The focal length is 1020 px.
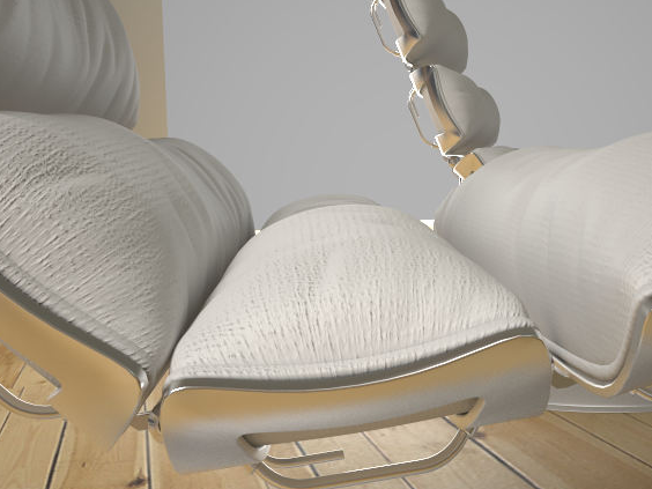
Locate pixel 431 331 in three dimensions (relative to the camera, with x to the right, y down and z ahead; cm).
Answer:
(3, 3, 33)

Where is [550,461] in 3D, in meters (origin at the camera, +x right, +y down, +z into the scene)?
(0.27, 0.26, 1.26)

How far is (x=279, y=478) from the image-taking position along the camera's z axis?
431 mm

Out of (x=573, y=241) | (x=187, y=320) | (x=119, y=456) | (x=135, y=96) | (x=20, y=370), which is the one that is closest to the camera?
(x=187, y=320)

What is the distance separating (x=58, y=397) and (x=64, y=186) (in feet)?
0.22

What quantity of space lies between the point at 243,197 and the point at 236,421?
41 centimetres

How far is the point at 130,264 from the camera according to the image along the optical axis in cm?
34

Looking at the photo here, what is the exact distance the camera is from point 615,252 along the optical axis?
14.1 inches

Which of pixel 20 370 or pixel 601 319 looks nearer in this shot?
pixel 601 319

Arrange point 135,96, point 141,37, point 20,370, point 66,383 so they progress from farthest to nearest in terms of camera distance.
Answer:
point 141,37 → point 20,370 → point 135,96 → point 66,383

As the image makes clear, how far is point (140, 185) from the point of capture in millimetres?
385

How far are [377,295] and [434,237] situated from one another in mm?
67

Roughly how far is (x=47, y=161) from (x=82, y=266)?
0.04 m

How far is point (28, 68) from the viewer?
0.51 m

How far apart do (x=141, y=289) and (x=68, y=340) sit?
3 centimetres

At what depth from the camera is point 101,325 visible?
327 mm

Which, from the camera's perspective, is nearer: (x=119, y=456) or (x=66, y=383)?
(x=66, y=383)

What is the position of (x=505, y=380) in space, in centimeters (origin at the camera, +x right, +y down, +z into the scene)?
(6, 4, 33)

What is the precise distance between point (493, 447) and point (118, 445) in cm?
52

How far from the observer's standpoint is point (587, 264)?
0.39 metres

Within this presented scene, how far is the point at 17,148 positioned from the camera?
341 millimetres

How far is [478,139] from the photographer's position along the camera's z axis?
5.54ft

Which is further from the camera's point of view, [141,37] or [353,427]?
[141,37]
